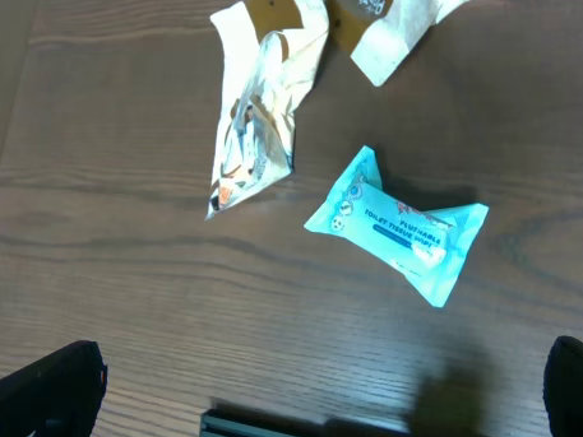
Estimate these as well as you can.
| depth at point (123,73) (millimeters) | 492 |
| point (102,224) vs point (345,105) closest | point (345,105) |
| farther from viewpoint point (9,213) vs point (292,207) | point (9,213) |
